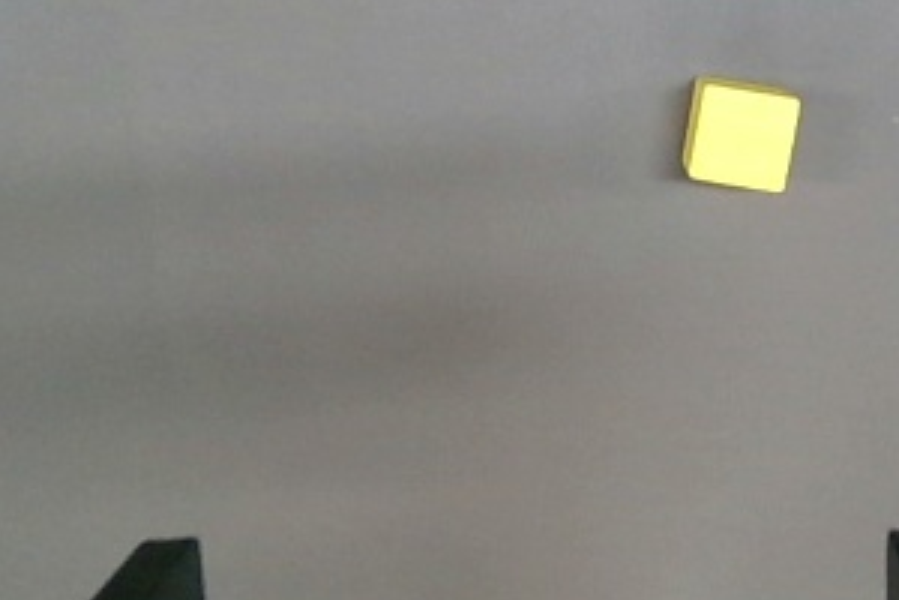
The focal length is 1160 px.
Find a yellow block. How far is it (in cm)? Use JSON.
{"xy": [741, 136], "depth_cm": 59.3}
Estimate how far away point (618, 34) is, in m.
0.629
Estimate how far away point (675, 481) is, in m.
0.669
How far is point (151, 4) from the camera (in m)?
0.621
